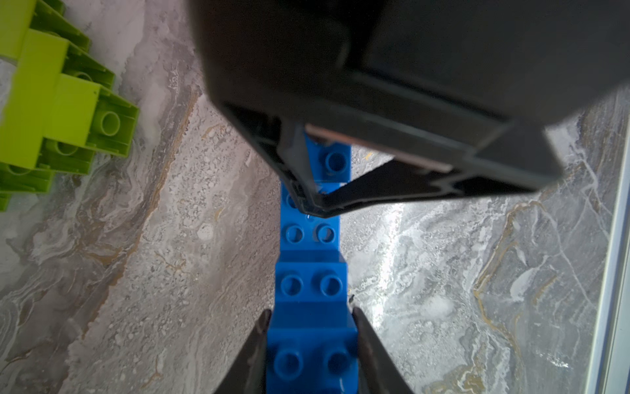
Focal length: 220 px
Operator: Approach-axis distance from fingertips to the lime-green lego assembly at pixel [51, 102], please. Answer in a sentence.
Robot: Along the tool axis, the lime-green lego assembly at pixel [51, 102] sits beyond the tool tip by 55 millimetres.
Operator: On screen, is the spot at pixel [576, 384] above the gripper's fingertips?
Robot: No.
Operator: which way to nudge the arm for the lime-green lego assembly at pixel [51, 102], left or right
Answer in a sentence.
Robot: To center on the lime-green lego assembly at pixel [51, 102], the arm must translate left.
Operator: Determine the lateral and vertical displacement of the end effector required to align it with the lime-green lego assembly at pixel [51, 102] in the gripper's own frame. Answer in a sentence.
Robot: The in-plane displacement from the gripper axis to the lime-green lego assembly at pixel [51, 102] amounts to 130 millimetres to the left and 76 millimetres up.
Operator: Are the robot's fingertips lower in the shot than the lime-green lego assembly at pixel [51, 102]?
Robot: Yes.
